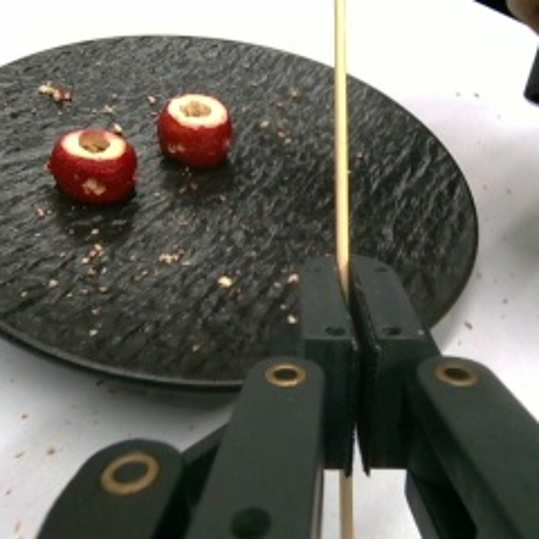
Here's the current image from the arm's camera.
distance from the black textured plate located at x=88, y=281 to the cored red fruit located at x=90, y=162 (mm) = 45
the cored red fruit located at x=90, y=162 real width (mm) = 29
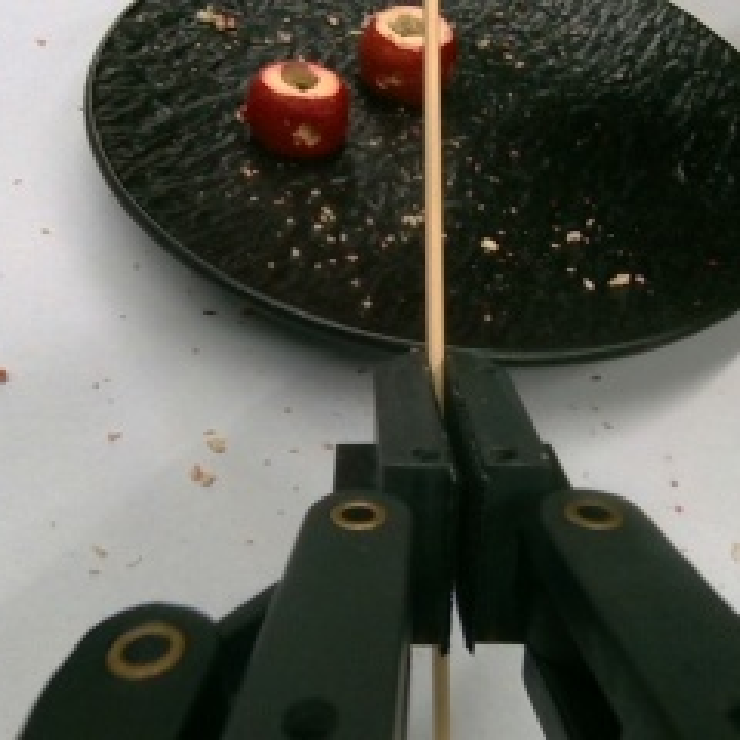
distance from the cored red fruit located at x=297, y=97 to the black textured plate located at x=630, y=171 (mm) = 101
